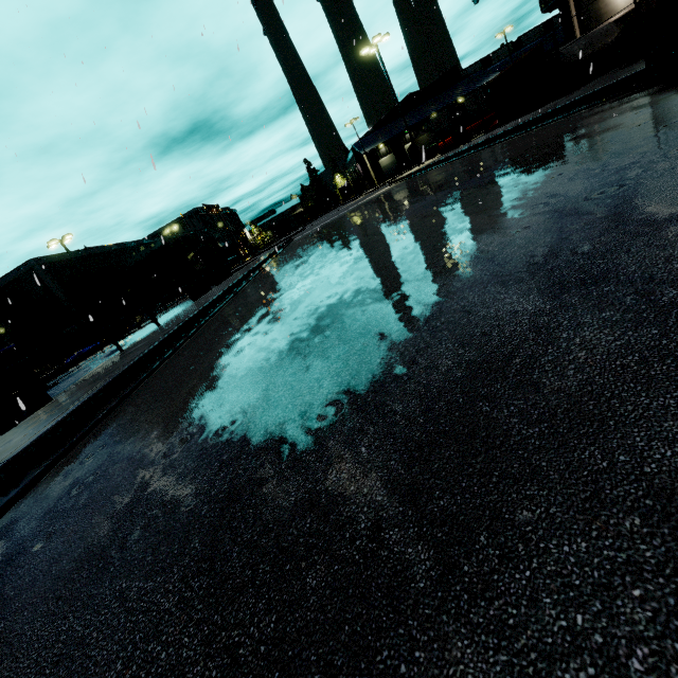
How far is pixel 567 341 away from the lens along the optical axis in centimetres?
140

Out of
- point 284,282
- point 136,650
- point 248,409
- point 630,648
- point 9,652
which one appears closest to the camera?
point 630,648

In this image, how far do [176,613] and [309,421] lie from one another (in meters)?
0.94

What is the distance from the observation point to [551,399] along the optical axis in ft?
3.89

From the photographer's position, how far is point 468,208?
4.80 m

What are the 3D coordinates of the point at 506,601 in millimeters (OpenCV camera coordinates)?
(377, 588, 761)

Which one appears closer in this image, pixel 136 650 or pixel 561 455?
pixel 561 455

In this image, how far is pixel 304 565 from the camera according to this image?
1.09m

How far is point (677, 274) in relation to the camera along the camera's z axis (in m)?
1.43

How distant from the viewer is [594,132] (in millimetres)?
5086

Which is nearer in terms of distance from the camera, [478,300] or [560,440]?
[560,440]

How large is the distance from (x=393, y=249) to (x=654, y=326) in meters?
3.85

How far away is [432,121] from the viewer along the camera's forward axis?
45.3 m

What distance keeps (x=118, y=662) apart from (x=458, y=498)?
124 centimetres

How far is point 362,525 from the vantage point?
1114mm

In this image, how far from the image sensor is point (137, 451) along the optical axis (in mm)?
2773

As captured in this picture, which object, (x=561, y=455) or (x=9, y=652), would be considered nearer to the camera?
(x=561, y=455)

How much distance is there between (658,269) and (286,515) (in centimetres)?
193

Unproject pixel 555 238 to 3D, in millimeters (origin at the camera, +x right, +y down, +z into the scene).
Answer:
(1519, -702, 2377)

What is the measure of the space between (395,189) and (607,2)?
14.3m

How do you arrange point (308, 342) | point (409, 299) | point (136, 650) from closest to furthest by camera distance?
point (136, 650) → point (409, 299) → point (308, 342)

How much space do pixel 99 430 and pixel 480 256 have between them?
4.59 metres

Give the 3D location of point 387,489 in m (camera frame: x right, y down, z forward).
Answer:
(0.17, 0.53, 1.19)
